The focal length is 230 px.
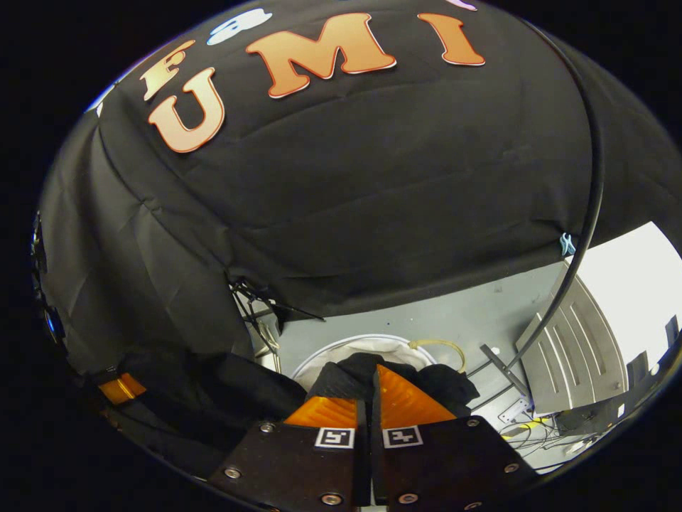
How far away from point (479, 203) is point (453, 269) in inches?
14.34

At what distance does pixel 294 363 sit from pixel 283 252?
70.2 cm

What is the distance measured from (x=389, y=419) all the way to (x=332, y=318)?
1.195m

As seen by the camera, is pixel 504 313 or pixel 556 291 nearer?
pixel 556 291

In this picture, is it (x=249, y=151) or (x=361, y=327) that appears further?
(x=361, y=327)

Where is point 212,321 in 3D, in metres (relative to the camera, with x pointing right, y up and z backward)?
(-0.608, -0.338, -0.899)

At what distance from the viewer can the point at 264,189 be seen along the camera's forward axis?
69.9cm

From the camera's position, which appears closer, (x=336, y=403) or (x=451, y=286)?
(x=336, y=403)

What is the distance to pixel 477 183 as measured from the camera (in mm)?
650

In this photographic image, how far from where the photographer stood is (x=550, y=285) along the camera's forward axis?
770 mm

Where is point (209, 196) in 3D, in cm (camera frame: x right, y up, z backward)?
(-48.9, 24.7, -70.8)

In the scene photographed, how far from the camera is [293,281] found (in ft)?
3.267

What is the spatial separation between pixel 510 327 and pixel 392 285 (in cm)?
60.9

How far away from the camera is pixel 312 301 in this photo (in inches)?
42.70

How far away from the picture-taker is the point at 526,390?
0.496 meters

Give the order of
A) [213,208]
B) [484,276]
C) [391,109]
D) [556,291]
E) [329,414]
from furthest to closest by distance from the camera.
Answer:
1. [484,276]
2. [213,208]
3. [391,109]
4. [556,291]
5. [329,414]

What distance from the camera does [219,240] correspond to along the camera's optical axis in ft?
2.770

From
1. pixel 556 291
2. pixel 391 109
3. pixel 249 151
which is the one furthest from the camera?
pixel 249 151

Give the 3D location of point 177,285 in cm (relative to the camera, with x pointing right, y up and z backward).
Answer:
(-67.6, -12.8, -74.4)

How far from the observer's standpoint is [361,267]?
920mm

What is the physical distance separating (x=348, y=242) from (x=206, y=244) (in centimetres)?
59.9

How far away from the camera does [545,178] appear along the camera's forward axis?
1.900ft

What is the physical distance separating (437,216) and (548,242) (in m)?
0.678
